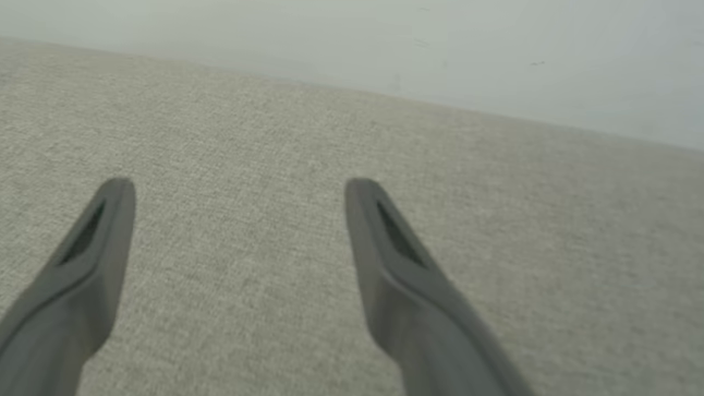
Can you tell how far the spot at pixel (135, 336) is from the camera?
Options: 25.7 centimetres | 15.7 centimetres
15.7 centimetres
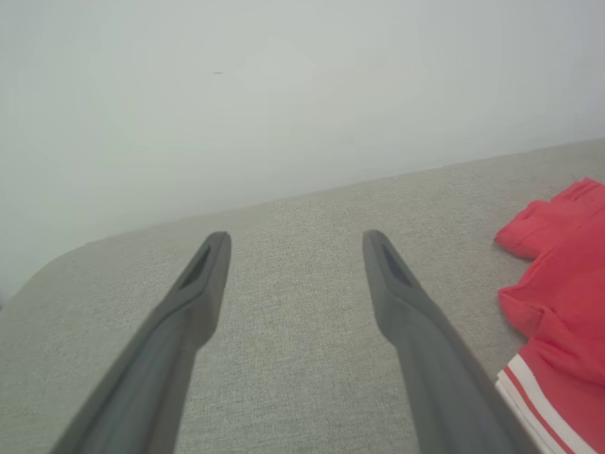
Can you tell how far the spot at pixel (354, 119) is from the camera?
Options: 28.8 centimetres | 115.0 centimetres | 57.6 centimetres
57.6 centimetres
